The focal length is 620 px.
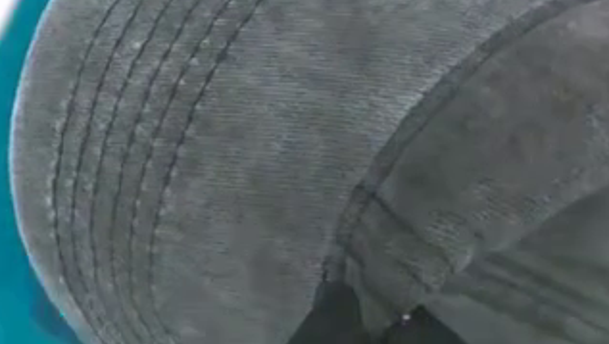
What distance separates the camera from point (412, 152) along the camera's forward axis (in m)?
0.112

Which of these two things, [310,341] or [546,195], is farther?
[546,195]

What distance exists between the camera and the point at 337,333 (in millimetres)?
83

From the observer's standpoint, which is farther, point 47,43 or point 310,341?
point 47,43

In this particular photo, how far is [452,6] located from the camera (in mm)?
115

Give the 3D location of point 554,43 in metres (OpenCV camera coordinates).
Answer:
(0.045, -0.023, 0.114)

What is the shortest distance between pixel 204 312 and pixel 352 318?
0.044 m

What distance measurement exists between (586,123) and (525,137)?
0.012 meters

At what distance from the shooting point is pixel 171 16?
0.115 meters

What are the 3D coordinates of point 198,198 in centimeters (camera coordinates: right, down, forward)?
(-2.0, 0.5, 11.9)

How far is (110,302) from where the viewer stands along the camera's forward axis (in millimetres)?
126

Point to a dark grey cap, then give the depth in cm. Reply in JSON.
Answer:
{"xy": [462, 145], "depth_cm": 11.2}

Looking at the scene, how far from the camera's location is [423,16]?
0.378 feet

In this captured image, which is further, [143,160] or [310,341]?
[143,160]

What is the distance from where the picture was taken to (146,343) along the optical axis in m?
0.127

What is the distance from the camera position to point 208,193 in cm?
11.8

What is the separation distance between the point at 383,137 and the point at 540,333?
0.168ft

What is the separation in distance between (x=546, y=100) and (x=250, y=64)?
0.177ft
